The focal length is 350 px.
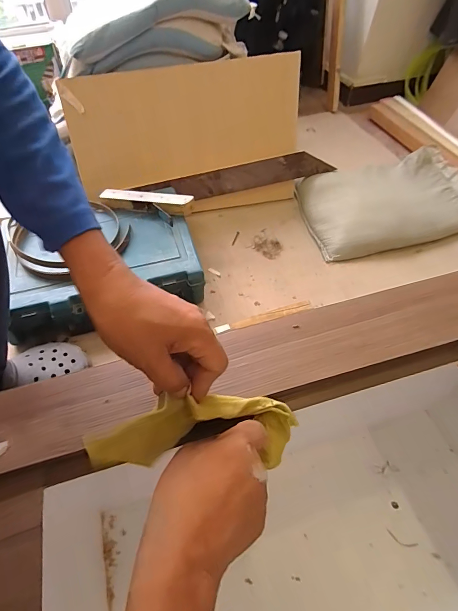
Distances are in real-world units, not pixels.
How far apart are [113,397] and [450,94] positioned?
1401 mm

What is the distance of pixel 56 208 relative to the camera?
0.845 ft

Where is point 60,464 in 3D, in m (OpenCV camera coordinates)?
(-0.172, 0.160, 0.347)

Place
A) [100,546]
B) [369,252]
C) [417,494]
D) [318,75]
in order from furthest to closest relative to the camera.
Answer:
[318,75] > [369,252] > [417,494] > [100,546]

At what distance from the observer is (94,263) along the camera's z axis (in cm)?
26.5

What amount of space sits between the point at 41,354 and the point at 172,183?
19.92 inches

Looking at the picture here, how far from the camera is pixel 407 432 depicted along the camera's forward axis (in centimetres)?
58.7

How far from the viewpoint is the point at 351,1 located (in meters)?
1.160

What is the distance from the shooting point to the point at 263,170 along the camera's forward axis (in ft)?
2.919

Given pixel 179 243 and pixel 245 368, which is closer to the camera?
pixel 245 368

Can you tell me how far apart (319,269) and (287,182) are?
0.277 metres

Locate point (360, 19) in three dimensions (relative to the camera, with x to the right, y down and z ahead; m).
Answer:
(0.439, -0.967, 1.171)

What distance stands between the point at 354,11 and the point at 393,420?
131.2 centimetres

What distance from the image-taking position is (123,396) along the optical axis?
36.7cm

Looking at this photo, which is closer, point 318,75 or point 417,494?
point 417,494

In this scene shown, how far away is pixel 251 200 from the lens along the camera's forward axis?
0.929 meters

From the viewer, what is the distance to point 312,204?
2.931ft

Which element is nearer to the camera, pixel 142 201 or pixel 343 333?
pixel 343 333

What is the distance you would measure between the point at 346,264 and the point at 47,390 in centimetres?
68.0

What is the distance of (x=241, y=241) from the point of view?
861 mm

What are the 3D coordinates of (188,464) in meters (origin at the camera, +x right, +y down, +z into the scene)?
(-0.034, 0.126, 0.284)

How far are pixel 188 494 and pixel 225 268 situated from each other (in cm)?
58.8

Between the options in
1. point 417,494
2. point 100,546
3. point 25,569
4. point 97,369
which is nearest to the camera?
point 25,569
